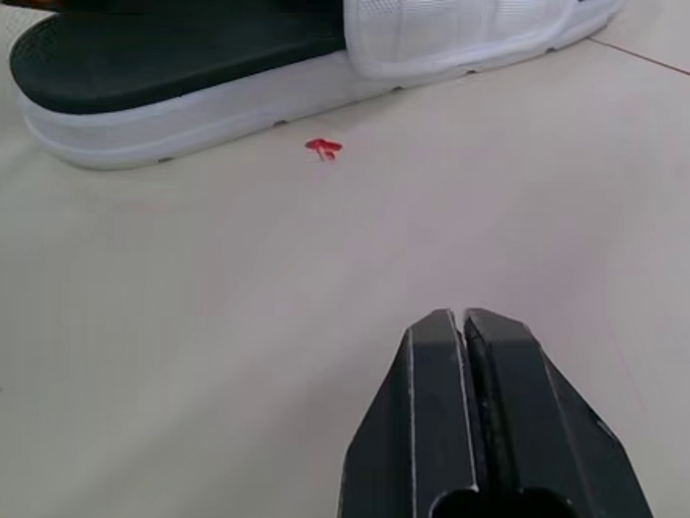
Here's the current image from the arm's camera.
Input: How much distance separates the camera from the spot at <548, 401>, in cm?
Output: Estimated at 6.7 centimetres.
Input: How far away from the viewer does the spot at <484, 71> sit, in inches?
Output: 9.7 inches or so.
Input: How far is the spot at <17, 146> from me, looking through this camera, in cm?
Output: It's about 23.0 centimetres away.
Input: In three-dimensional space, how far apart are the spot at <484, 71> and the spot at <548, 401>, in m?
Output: I'd say 0.205 metres.
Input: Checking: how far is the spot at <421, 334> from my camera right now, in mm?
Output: Looks like 78 millimetres.
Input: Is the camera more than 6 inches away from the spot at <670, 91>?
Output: Yep
